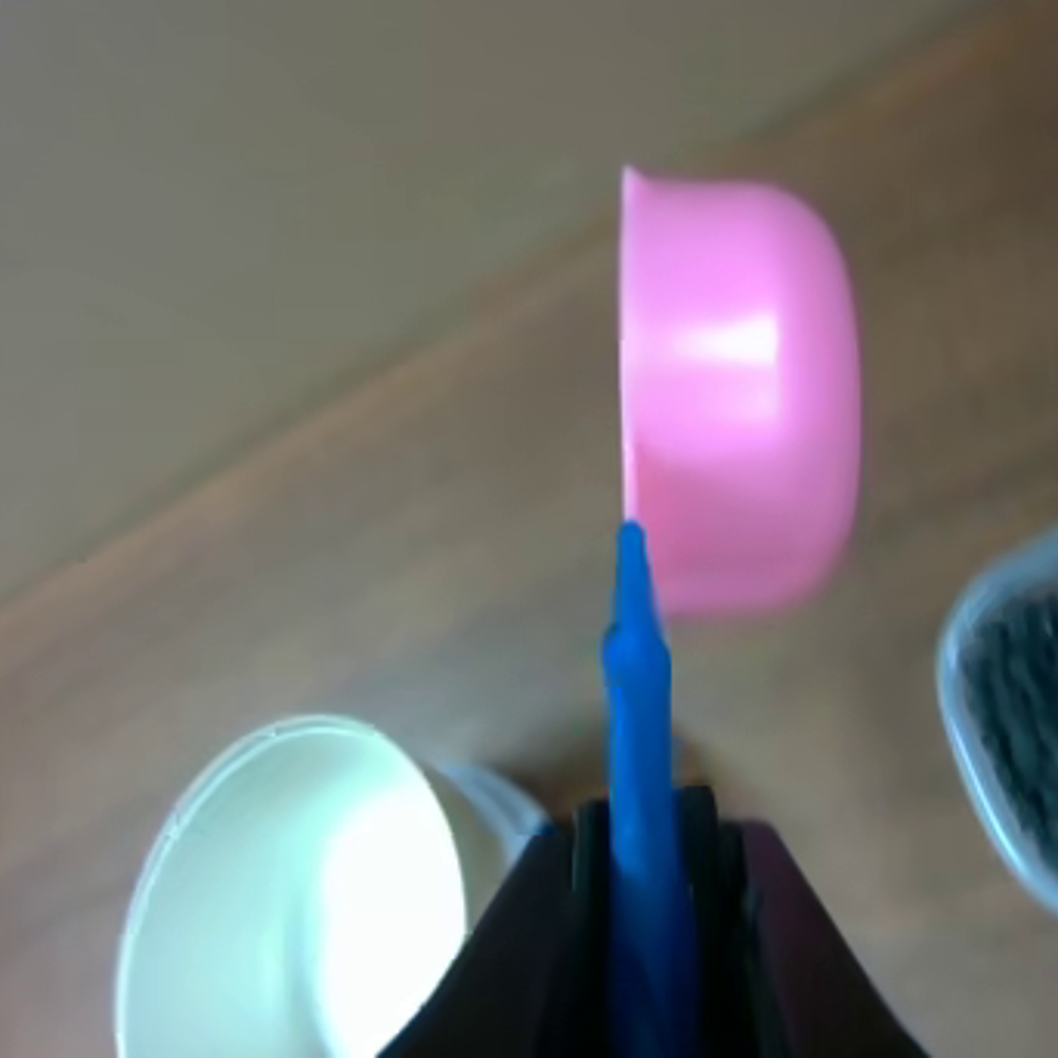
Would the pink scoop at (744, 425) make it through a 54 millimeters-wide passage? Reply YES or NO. YES.
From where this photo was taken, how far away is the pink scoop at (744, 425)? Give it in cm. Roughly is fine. 13 centimeters.
